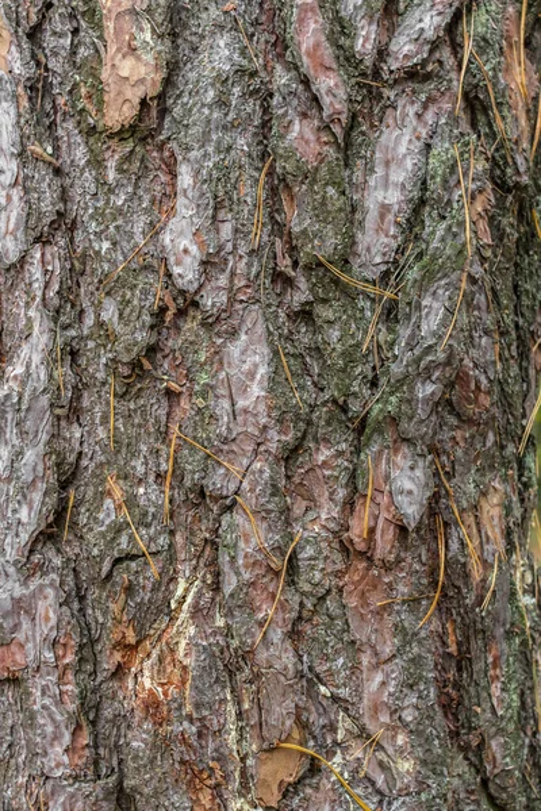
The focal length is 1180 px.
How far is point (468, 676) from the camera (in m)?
0.459
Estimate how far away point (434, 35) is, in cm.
44.8
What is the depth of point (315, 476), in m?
0.453
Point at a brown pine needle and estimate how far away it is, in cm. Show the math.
Location: (459, 519)
Opposite edges: (433, 452), (479, 576)
Size in the image = sqrt((479 - 433)^2 + (576 - 452)^2) = 132 px
Physical size: about 5.2 cm
Distance = focal length * physical size / size in the image = 1180 * 5.2 / 132 = 46.5 cm
